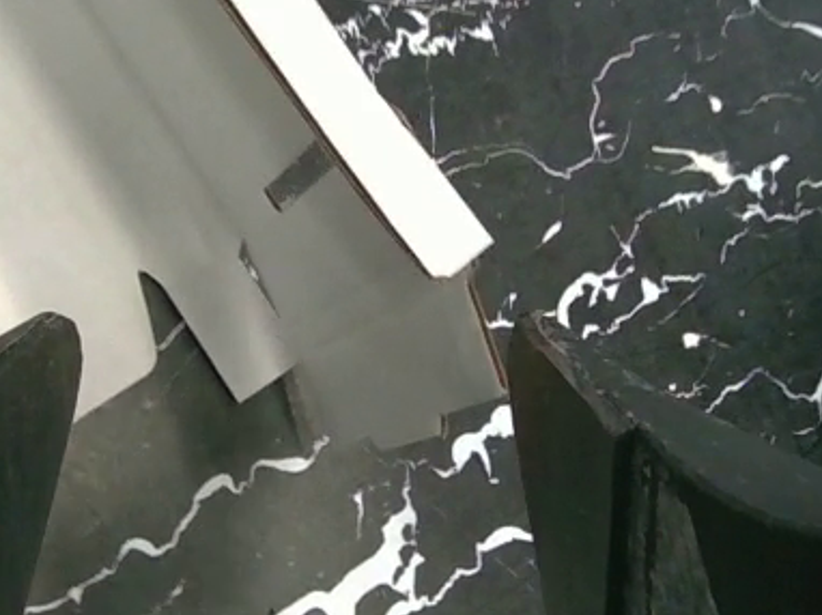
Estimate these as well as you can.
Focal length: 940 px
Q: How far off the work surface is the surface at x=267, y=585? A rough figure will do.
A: Its height is 0 cm.
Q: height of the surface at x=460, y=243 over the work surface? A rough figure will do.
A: It's 9 cm up.
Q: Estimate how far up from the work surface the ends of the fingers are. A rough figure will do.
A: I'd estimate 9 cm.
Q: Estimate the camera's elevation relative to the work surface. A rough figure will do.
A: The camera is at 22 cm.
